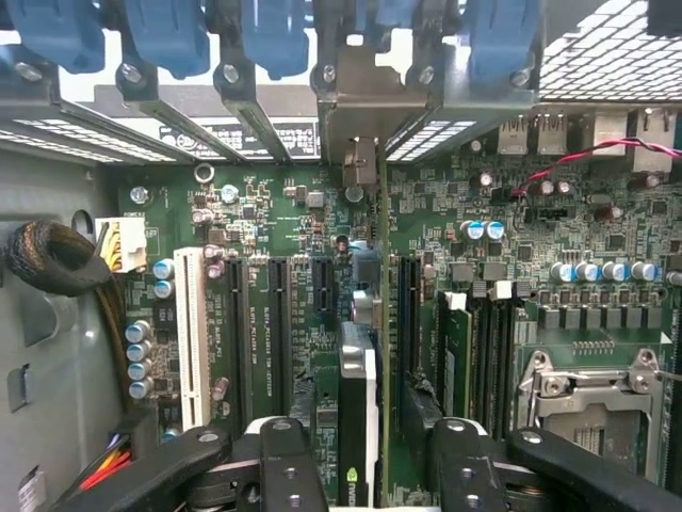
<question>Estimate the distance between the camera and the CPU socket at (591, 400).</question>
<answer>Estimated at 8.2 inches.</answer>
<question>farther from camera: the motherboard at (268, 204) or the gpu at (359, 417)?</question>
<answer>The motherboard, it's more distant.</answer>
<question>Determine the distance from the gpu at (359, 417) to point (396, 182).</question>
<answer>The distance is about 4.3 inches.</answer>
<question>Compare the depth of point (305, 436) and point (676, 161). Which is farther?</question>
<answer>Point (676, 161) is farther.</answer>
